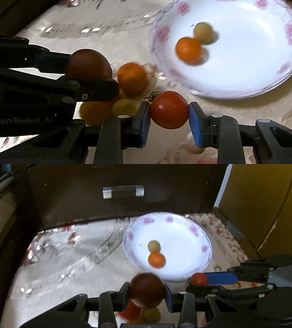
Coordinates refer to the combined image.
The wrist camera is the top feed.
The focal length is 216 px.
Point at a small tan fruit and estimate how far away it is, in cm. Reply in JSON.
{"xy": [202, 31], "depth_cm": 25.4}
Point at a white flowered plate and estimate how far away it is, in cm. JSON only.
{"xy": [257, 12], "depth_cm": 27.6}
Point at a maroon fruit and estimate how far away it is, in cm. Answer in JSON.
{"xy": [88, 64], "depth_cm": 16.6}
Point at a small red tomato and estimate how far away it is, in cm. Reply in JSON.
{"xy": [169, 109], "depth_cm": 13.2}
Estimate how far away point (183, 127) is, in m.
0.207
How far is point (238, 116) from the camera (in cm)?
20.3
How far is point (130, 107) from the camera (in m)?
0.212
